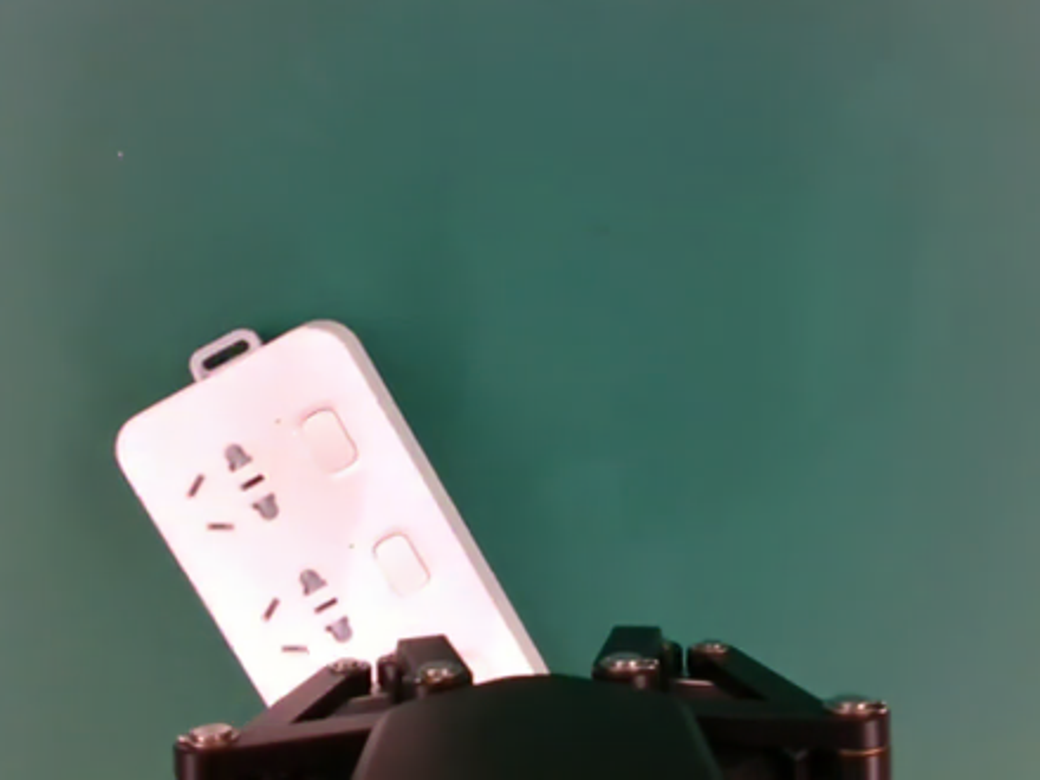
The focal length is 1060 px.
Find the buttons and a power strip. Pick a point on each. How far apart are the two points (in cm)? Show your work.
Buttons: at (336, 438), depth ≈ 30.8 cm
Power strip: at (310, 521), depth ≈ 31.0 cm
Gap across the image ≈ 2.5 cm
Depth gap = 31.0 − 30.8 = 0.2 cm
Total distance = √(gap across the image² + depth gap²) = √(2.5² + 0.2²) = 2.5 cm
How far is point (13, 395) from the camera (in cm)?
32.8
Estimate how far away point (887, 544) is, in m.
0.35
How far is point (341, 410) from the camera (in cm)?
30.6
